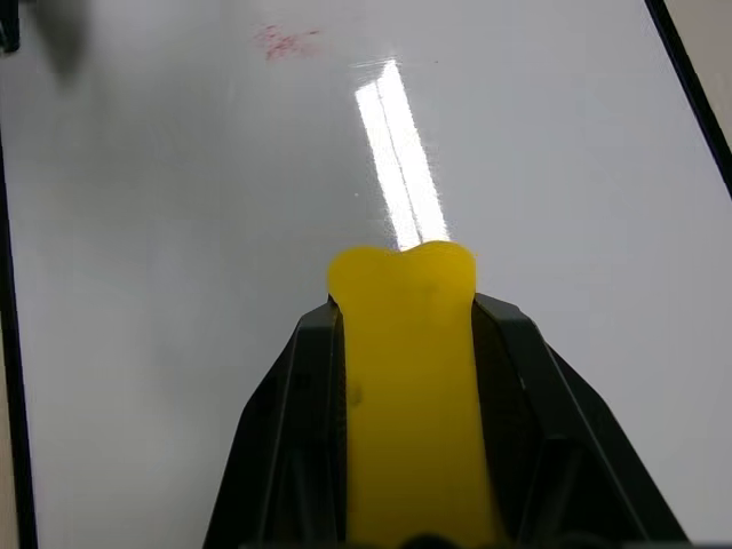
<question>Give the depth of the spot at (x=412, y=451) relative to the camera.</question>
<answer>Approx. 78mm</answer>
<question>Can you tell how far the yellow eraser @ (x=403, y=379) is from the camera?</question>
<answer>Approx. 83mm</answer>
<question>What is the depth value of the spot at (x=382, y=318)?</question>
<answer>Approx. 88mm</answer>
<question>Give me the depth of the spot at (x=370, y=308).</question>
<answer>Approx. 89mm</answer>
